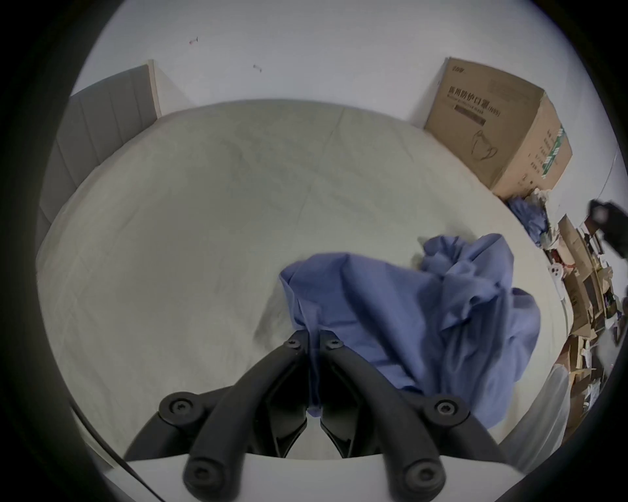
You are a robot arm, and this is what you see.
Measured from the camera, point [186, 251] is 0.172 meters away.
Along the camera's viewing axis, point [269, 217] is 0.214 meters out.
From the viewpoint of this photo, point [341, 152] is 0.340 meters away.
In the real scene, point [168, 240] and point [186, 251] are separated by 0.035 meters, point to point.
Point [168, 240] appears at a camera distance of 0.176 meters.
A straight line from point [270, 146] to point [341, 152] would be 0.144 meters long.
In this image, the depth of point [422, 387] is roughly 0.122 meters.
Relative to the camera, point [392, 372] sits at a depth of 0.131 meters.
